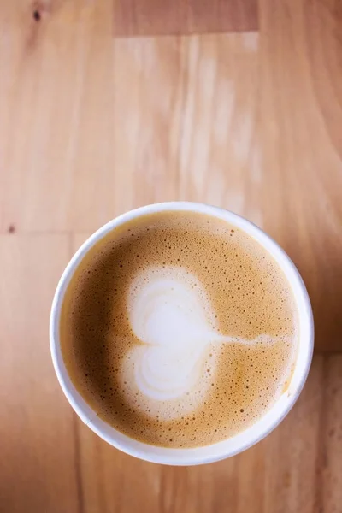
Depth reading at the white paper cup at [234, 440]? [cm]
32.6 centimetres
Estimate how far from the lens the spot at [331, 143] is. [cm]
36.1 centimetres
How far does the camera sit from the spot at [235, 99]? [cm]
36.4 centimetres
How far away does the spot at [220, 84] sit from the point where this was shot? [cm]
36.5 centimetres
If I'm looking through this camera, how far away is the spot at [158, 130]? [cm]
36.3 centimetres
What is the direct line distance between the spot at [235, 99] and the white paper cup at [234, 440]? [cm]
13.2 centimetres
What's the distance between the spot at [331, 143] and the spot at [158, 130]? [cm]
6.7 centimetres
